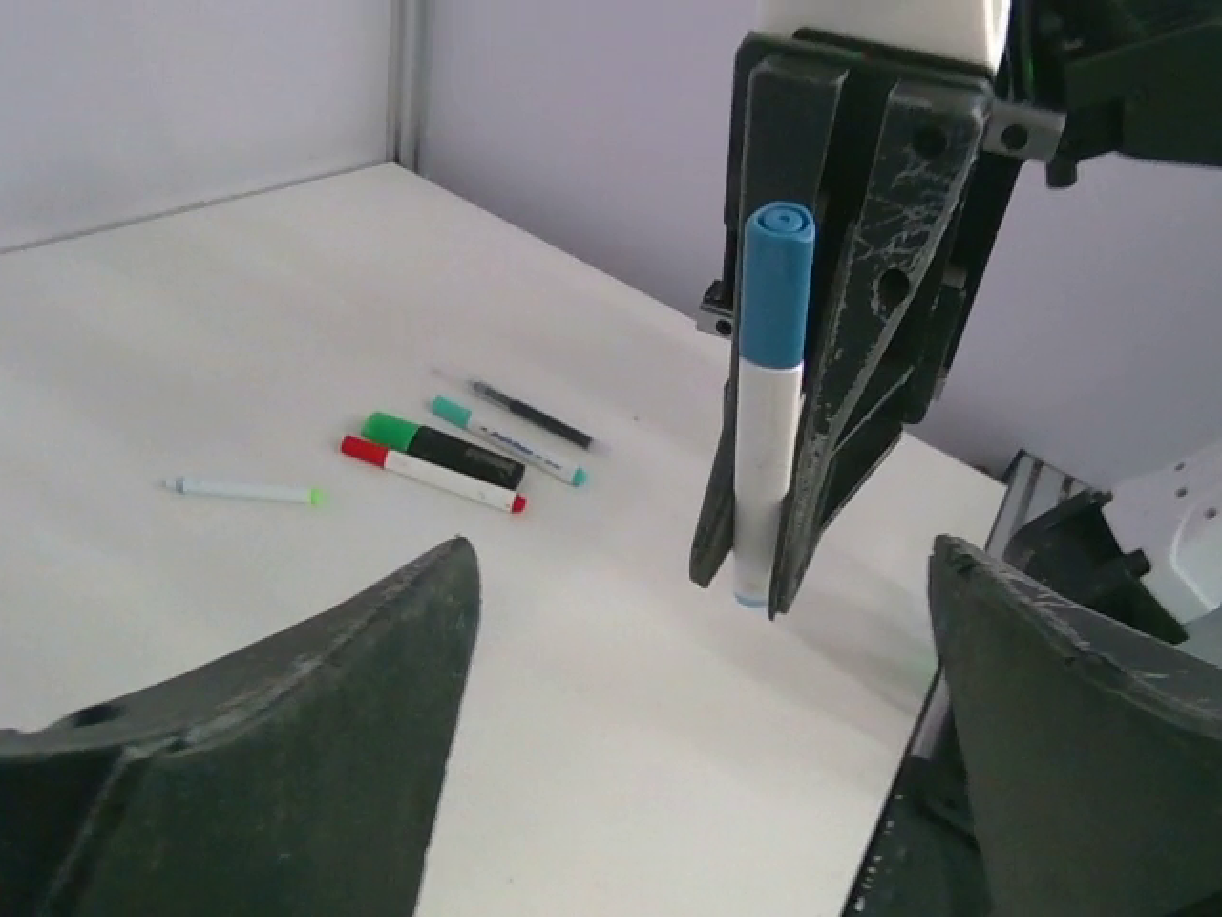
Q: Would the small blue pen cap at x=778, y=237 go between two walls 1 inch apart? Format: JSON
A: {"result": true}
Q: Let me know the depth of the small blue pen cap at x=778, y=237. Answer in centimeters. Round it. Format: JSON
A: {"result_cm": 14}
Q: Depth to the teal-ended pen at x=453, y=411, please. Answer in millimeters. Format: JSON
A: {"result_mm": 572}
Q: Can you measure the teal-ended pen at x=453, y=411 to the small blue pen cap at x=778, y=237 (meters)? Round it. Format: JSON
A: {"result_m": 0.47}
